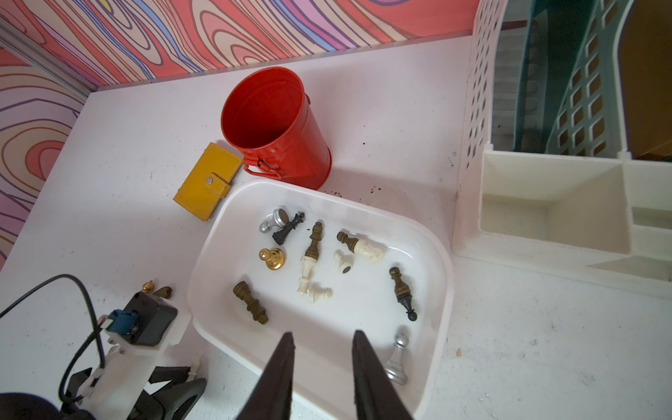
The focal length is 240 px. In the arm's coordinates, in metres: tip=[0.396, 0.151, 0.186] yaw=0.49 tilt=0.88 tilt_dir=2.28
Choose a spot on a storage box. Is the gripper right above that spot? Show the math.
Storage box: pixel (363, 308)
Where the gripper would land: (366, 323)
Offset right in the image ≈ -0.004 m
Offset up in the image ≈ 0.014 m
Image right, in the arm's axes = (cos(yaw), sin(yaw)) = (cos(0.49), sin(0.49)) = (0.882, 0.471)
Image up, in the arm's axes = (-sin(yaw), cos(yaw)) = (-0.471, 0.882)
Move = offset right · image right + offset up · image up = -0.004 · (0.882, 0.471) + 0.014 · (-0.471, 0.882) = (-0.010, 0.010) m
Goal = tip + move = (0.396, 0.151) + (-0.010, 0.010) = (0.386, 0.161) m
Length of the move = √((-0.010)² + 0.010²) = 0.014 m
Lined up (within 0.02 m)? 0.014 < 0.02, so yes
